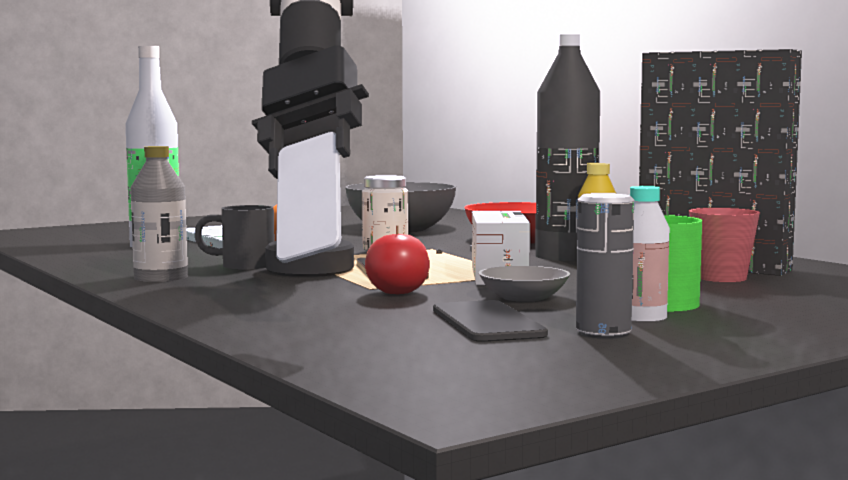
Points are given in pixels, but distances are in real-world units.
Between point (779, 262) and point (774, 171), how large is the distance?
116 mm

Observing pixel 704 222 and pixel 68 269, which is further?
pixel 68 269

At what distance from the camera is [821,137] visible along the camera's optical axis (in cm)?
150.0

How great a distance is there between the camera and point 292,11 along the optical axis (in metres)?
1.201

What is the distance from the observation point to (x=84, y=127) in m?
3.643

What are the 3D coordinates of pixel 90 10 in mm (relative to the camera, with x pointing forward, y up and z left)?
(3594, 752, 1093)

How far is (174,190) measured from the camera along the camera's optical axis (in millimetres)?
1356

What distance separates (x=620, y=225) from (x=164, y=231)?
602mm

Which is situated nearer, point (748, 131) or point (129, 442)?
point (748, 131)

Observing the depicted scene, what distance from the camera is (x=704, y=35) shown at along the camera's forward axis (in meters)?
1.653

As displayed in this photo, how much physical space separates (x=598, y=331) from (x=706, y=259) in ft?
1.214

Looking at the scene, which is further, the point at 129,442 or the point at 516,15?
the point at 129,442

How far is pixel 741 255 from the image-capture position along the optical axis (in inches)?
52.81

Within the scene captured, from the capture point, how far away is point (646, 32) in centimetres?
174.8

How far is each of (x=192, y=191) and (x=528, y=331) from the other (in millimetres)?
2803

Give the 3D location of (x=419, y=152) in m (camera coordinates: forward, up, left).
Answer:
(2.296, 0.183, 0.009)

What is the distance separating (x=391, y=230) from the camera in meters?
1.565
